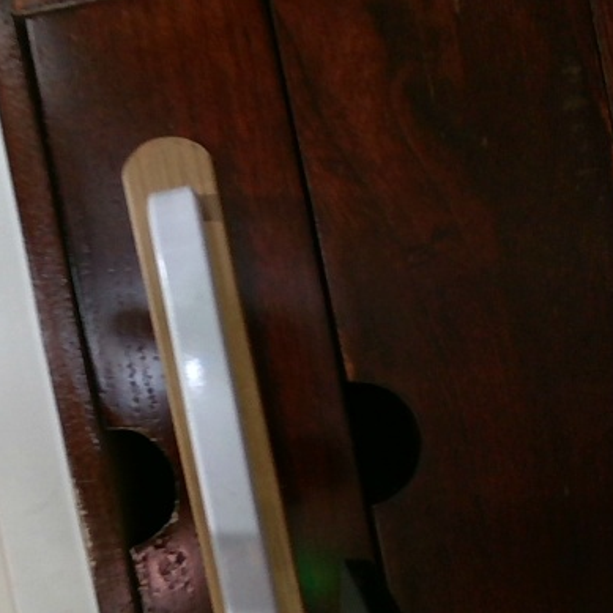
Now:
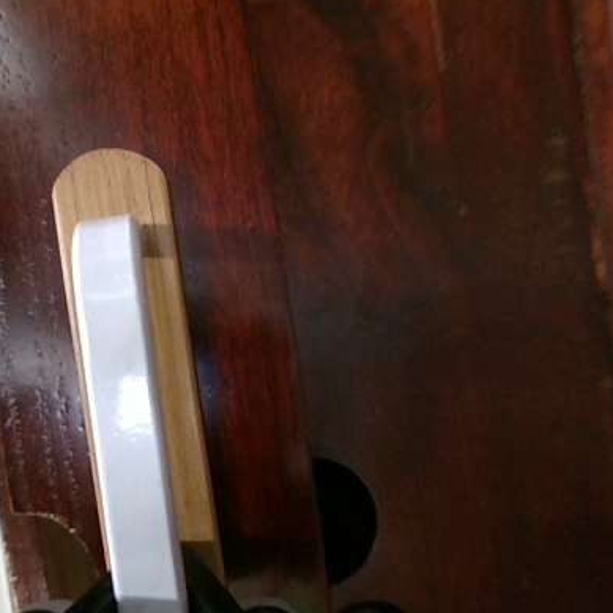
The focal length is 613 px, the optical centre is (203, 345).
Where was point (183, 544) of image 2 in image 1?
moved
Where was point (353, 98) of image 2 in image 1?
[375, 44]
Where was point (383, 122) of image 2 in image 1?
[404, 64]
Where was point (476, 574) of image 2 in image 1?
[518, 486]
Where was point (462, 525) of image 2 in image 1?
[502, 440]
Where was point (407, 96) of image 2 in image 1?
[425, 38]
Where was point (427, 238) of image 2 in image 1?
[452, 170]
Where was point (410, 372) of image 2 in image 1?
[443, 297]
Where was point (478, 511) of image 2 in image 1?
[516, 425]
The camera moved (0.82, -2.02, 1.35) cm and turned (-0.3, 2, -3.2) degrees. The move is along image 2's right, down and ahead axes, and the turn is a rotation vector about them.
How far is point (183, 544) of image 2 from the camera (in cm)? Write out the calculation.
Same point in image 1: it moved, so can't triangulate
Depth ≈ 13.6 cm
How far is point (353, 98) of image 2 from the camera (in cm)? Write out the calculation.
Same point in image 1: (375, 44)
Lens distortion: small
Corrected for the turn = (375, 44) rotated by (0.3, -2, 3.2) degrees = (369, 52)
Disparity in y = 52 - 98 = -46 px
Pixels from centre = 52 - 345 = -293 px
Depth = (focal length * move down - pixels from centre * move ahead) / disparity = (613 * (-2.02) - (-293) * 1.35) / (-46) = (-1238.26 - (-395.55)) / (-46) = -842.71 / (-46) = 18.3 cm
